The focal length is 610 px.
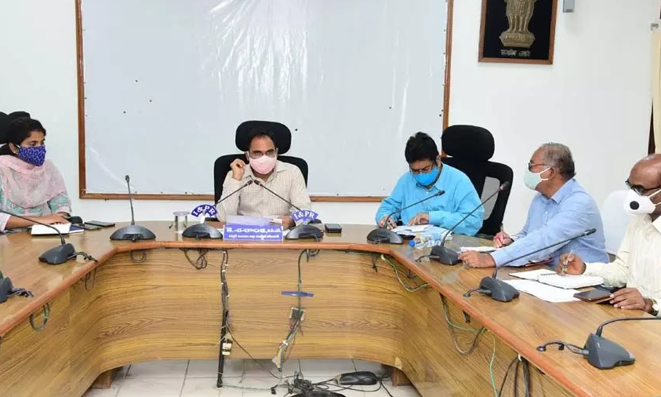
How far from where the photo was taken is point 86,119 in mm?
4257

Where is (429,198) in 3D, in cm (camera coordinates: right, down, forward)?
(51, 0, 314)

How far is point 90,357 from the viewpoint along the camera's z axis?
2.60 meters

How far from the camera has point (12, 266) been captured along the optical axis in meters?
2.23

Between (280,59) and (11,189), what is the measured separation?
1.98 m

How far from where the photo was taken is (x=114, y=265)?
2785mm

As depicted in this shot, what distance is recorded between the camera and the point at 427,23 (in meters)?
4.43

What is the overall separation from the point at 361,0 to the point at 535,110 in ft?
5.11

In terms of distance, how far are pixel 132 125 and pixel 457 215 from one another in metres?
2.41

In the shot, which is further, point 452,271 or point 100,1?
point 100,1

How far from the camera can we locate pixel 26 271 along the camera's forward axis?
2.16 meters

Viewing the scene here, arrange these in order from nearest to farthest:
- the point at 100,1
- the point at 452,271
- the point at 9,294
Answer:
the point at 9,294 → the point at 452,271 → the point at 100,1

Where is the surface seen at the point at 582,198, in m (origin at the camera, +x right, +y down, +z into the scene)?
(1.04, 0.00, 2.51)

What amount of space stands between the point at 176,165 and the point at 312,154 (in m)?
0.98

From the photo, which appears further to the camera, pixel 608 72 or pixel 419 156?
pixel 608 72

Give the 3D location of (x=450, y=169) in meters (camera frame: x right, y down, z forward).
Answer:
(0.65, -0.16, 3.32)

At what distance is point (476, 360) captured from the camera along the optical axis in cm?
205

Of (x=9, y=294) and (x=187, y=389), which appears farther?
(x=187, y=389)

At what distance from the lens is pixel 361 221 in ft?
15.1

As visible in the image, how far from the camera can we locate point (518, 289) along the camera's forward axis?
2.03 m

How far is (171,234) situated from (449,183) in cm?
148

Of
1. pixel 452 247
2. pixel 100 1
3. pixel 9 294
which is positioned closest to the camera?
pixel 9 294

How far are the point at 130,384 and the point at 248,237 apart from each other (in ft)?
2.89
